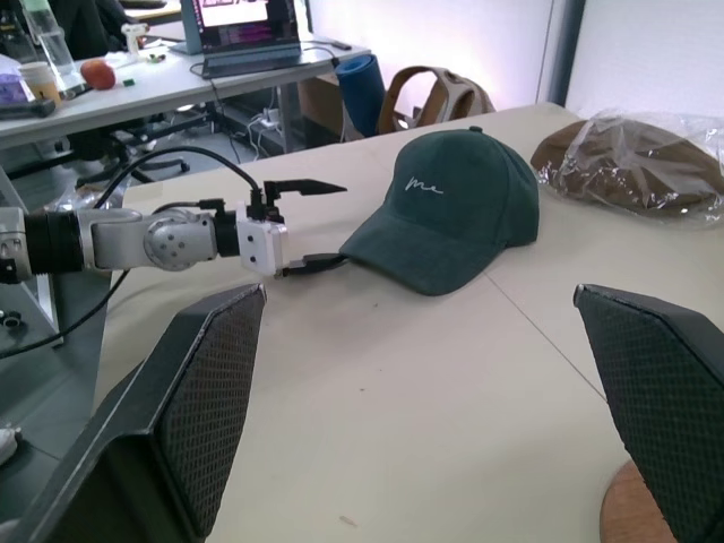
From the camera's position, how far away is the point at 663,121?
61.2cm

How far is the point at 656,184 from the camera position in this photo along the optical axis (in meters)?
0.542

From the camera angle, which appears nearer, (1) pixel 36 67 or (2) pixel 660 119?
(2) pixel 660 119

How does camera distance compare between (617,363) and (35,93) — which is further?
(35,93)

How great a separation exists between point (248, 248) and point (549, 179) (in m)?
0.397

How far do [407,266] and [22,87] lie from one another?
1.262m

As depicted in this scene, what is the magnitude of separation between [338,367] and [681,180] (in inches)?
18.62

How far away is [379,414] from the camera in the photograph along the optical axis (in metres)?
0.358

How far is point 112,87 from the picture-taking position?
1305mm

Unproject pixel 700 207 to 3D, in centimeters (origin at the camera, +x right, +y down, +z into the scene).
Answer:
(40.6, -7.6, 52.0)

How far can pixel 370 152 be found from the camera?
0.751m

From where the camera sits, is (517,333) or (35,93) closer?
(517,333)

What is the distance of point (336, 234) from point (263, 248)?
0.558 feet

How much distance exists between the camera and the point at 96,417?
59 mm

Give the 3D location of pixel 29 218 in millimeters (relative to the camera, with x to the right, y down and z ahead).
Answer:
(-280, -45, 380)

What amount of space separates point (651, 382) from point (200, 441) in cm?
7.5

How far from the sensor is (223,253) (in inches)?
17.32

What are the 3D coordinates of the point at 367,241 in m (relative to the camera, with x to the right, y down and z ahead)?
(0.012, -0.033, 0.492)

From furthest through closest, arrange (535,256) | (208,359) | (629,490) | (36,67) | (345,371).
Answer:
(36,67) → (535,256) → (345,371) → (629,490) → (208,359)

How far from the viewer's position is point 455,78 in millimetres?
1328

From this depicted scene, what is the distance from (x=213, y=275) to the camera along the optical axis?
1.648 ft

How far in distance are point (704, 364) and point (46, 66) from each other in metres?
1.485

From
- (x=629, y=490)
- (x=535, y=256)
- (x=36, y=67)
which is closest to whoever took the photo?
(x=629, y=490)
